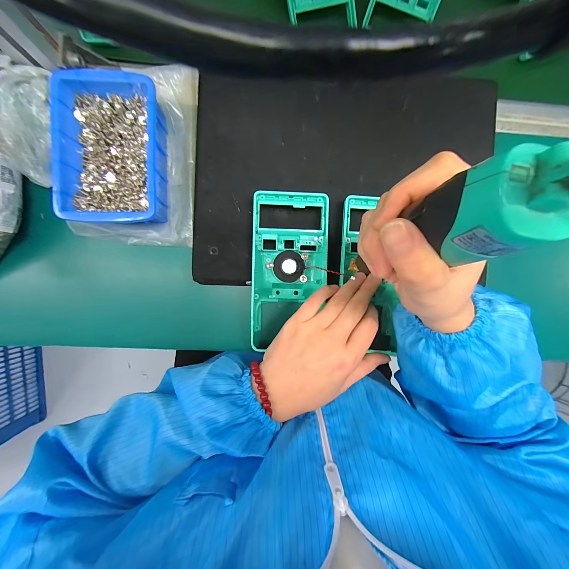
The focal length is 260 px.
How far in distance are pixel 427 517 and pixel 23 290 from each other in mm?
462

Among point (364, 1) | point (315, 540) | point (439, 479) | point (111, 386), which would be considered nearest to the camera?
point (315, 540)

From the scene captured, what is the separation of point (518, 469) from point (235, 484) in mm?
244

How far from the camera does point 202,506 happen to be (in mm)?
183

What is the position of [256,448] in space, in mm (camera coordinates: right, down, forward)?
(-24, 138, 215)

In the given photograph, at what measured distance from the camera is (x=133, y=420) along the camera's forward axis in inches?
10.02

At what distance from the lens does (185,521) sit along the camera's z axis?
174 millimetres

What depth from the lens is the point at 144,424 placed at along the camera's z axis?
9.86 inches

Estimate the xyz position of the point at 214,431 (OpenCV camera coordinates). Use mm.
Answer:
(-59, 125, 218)

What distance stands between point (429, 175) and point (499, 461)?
26.4 centimetres

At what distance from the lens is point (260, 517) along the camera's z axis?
0.181 m

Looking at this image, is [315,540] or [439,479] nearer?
[315,540]

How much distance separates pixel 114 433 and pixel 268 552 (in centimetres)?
17.9

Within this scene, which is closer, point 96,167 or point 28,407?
point 96,167

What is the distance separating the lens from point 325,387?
0.237 metres

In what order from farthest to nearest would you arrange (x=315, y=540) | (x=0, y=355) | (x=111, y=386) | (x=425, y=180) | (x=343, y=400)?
1. (x=111, y=386)
2. (x=0, y=355)
3. (x=343, y=400)
4. (x=315, y=540)
5. (x=425, y=180)

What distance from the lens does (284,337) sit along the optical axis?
253mm

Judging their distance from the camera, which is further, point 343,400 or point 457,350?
point 343,400

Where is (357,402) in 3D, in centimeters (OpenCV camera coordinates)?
(7.5, 12.3, 26.6)

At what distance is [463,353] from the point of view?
19.5cm

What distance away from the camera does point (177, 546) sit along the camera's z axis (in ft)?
0.544

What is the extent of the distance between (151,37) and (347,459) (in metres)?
0.515

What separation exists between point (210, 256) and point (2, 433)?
1.110 metres
